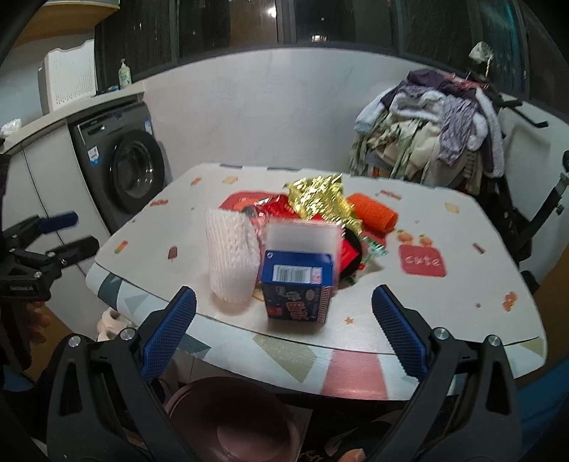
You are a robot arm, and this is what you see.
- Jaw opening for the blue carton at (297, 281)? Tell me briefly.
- Approximately 7.6 cm.
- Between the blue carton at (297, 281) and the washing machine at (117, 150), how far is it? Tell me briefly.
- 110.5 cm or so.
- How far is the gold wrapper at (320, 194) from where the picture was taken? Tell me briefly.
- Roughly 37.2 cm from the viewpoint.
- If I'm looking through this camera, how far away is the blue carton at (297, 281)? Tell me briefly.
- Depth: 22.8 cm.
